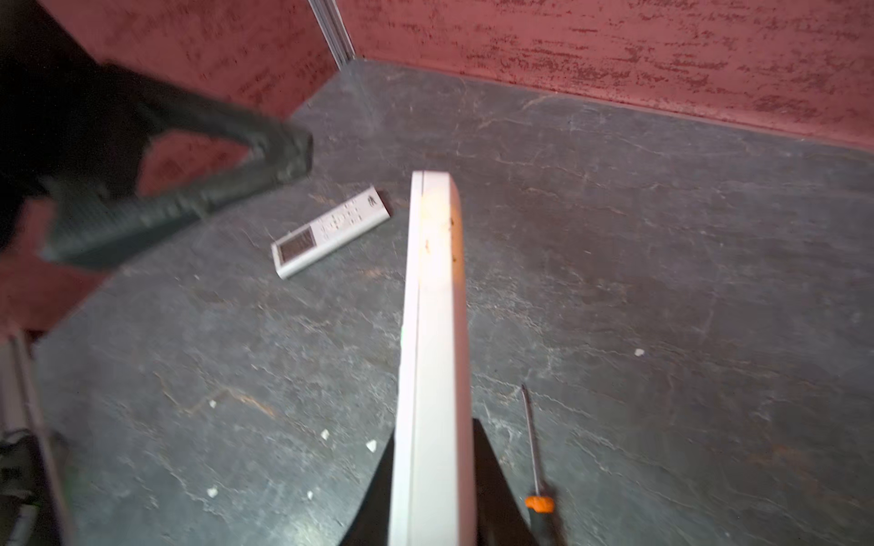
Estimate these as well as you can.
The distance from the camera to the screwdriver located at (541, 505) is 21.0 centimeters.
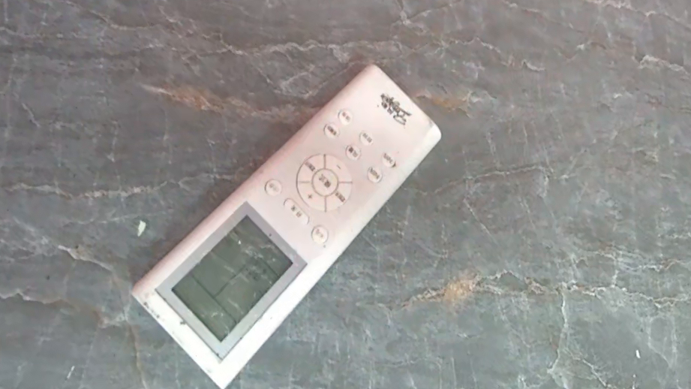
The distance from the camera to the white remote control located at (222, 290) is 21.8 centimeters.
